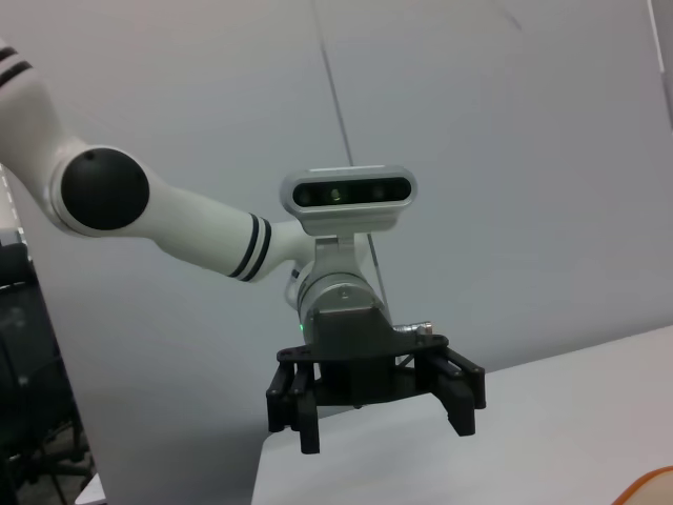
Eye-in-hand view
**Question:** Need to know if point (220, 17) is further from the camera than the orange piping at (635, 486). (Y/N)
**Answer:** Y.

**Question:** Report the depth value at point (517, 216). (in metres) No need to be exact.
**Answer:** 0.86 m.

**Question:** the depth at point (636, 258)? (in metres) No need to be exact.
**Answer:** 0.87 m.

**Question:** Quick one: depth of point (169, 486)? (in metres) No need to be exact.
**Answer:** 0.87 m.

